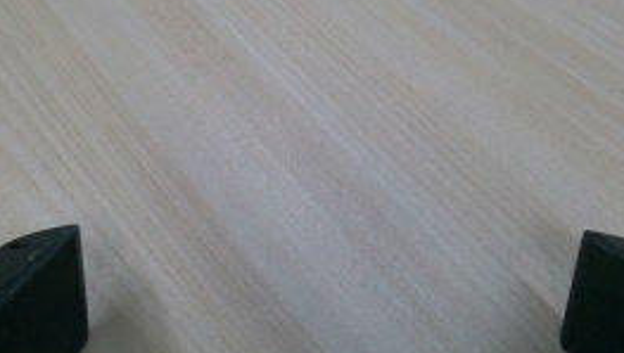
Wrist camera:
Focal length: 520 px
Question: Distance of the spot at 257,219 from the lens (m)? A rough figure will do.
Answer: approximately 0.11m

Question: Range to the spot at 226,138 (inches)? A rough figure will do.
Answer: approximately 5in

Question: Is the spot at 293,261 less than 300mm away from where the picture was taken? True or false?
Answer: true

